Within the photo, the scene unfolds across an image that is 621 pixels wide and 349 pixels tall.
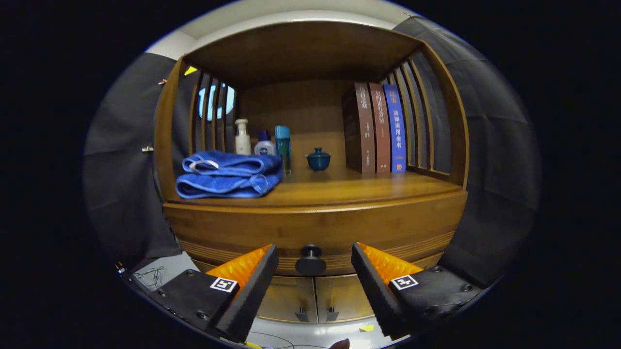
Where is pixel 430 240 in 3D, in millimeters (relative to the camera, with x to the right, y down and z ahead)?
(199, 116, 198)

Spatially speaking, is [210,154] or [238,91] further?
[238,91]

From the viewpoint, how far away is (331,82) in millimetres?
453

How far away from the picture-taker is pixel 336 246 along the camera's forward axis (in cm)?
19.3

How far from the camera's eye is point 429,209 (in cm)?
18.3

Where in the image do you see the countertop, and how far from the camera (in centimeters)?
[339,189], 24.7 centimeters

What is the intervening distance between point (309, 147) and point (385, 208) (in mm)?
378

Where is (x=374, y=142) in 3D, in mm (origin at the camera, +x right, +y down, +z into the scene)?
(146, -105, 353)

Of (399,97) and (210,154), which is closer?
(210,154)

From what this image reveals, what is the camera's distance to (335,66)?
1.138 ft

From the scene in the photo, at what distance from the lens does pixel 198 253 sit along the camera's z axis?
0.199 metres

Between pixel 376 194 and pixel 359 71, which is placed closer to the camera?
pixel 376 194

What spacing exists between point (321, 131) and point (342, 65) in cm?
26.4

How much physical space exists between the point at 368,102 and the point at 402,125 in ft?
0.347

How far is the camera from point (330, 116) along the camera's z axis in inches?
18.96

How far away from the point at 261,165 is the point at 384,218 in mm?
200

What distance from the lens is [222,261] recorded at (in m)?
0.200

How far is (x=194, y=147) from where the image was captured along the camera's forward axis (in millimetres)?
276
